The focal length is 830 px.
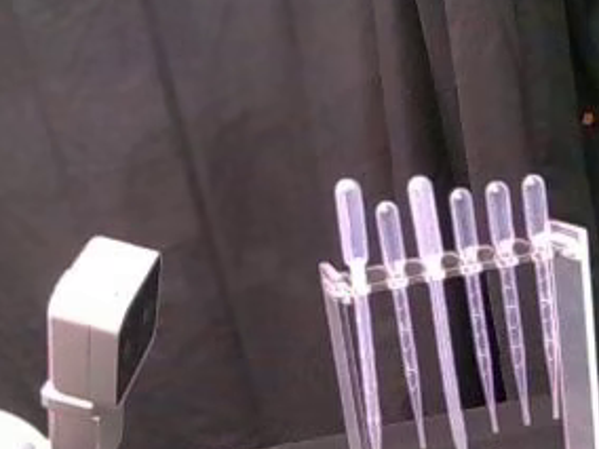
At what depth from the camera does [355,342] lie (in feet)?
1.71

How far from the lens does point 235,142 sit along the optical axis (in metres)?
1.19

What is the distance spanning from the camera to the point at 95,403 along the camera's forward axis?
10.83 inches

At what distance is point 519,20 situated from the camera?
33.05 inches

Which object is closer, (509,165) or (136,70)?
(509,165)

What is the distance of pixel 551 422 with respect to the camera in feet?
2.27

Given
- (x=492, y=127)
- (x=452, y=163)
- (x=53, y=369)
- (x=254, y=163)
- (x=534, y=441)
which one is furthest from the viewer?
(x=254, y=163)

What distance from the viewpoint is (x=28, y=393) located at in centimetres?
130.0

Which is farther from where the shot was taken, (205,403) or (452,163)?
(205,403)

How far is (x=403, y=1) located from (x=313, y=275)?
407 mm

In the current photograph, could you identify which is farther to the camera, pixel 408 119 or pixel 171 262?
pixel 171 262

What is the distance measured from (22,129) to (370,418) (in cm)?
86.7

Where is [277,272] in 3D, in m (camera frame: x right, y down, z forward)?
(-0.032, 0.072, 1.208)

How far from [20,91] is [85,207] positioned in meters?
0.19

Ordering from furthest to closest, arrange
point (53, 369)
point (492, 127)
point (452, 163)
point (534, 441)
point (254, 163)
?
point (254, 163), point (452, 163), point (492, 127), point (534, 441), point (53, 369)

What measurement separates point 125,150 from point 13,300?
29.8cm

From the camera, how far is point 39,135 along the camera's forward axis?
122.6cm

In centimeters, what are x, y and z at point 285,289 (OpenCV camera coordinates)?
(-2.0, 9.7, 121.1)

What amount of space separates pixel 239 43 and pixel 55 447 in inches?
36.37

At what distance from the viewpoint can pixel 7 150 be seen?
4.060 ft

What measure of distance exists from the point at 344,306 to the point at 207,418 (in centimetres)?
82.2

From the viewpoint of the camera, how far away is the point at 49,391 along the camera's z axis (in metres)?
0.28

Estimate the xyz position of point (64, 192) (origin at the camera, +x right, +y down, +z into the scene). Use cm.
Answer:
(-34.4, -4.4, 123.6)
